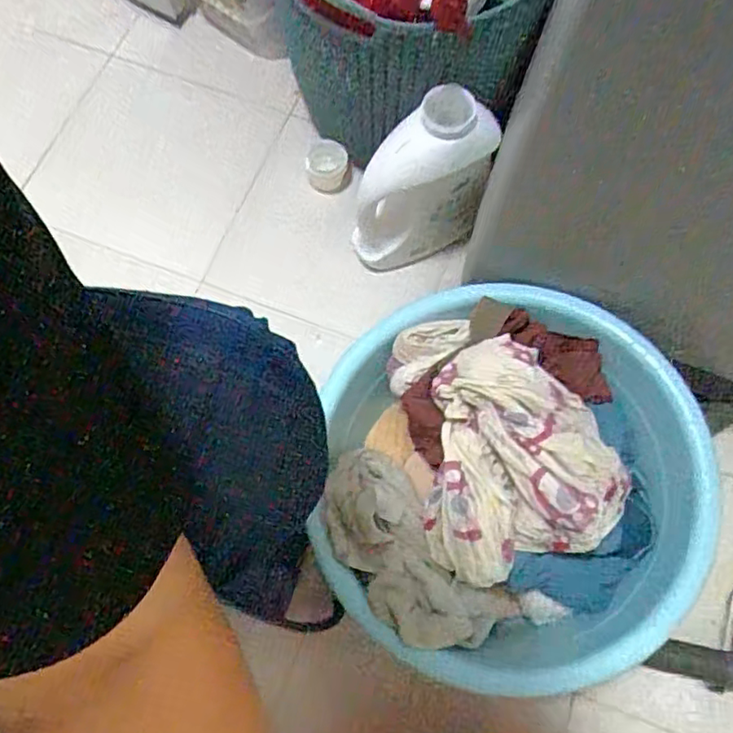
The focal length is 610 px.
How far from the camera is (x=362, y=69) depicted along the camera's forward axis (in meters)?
0.737

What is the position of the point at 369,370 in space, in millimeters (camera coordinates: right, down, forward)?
(3, 5, 671)

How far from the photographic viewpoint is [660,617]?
52.3cm

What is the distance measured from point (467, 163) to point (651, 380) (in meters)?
0.296

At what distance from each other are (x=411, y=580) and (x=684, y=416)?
300 mm

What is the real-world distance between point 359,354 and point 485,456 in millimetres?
176

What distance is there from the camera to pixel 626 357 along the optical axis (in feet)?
1.984

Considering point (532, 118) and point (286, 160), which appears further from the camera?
point (286, 160)

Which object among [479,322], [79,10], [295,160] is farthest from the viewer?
[79,10]

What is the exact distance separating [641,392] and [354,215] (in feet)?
1.370

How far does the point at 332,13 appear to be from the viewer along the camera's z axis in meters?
0.635

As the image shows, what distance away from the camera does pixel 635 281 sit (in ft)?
2.207

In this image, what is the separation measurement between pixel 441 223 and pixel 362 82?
0.695 ft

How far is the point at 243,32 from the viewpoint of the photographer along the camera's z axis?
0.891 metres

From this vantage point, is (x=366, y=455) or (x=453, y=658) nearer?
(x=453, y=658)

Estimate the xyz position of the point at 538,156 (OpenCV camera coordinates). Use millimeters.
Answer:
(189, -230, 662)

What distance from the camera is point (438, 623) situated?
538mm

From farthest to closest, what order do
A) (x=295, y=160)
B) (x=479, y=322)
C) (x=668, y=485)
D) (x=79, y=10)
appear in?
(x=79, y=10), (x=295, y=160), (x=479, y=322), (x=668, y=485)

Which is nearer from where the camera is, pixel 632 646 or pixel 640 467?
pixel 632 646

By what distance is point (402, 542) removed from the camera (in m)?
0.564

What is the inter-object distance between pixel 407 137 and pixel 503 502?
429mm

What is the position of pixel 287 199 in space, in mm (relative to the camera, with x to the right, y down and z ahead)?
(-119, -250, 904)

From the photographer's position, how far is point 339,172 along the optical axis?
2.824 ft
